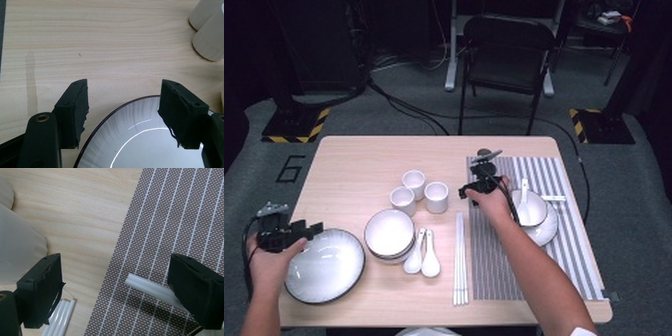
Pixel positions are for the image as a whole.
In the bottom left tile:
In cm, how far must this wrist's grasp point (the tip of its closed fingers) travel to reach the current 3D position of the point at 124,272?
3.2

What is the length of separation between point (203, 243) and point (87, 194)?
122mm

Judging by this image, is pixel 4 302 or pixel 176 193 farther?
pixel 176 193

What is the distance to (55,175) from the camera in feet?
0.557

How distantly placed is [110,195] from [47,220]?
71 millimetres

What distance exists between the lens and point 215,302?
66 mm

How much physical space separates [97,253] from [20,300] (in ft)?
0.295

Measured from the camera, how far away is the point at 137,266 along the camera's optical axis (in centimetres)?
14.1

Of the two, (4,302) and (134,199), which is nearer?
(4,302)

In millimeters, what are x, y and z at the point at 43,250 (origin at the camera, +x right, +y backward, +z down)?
(-64, -138, -2)

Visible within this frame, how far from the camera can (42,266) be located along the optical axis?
7.6 centimetres

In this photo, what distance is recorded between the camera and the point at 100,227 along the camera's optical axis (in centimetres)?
15.2

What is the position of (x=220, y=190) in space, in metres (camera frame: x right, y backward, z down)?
(0.101, -0.149, -0.058)

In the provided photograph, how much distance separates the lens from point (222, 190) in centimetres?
14.9

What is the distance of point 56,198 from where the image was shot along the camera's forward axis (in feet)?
0.536

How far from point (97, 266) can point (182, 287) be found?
0.258ft

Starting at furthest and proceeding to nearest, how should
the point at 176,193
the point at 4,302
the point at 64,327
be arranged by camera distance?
1. the point at 176,193
2. the point at 64,327
3. the point at 4,302

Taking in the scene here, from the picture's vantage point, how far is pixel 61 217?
0.158 meters

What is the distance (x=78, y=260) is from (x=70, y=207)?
0.189 ft

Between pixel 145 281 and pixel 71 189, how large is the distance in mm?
124

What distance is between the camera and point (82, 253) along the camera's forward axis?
148 millimetres

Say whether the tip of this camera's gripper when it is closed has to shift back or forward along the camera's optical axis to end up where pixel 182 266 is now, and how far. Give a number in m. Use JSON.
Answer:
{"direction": "back", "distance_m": 0.028}

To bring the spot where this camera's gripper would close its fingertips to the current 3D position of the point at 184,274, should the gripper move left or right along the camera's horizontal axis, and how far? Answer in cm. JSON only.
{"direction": "right", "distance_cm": 3.7}

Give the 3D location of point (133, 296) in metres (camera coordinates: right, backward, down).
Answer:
(0.019, -0.135, 0.039)

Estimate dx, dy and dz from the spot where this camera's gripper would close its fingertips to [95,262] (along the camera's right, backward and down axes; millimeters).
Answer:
(-17, -32, 4)

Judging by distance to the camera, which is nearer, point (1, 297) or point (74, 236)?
point (1, 297)

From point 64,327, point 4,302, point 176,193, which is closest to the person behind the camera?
point 4,302
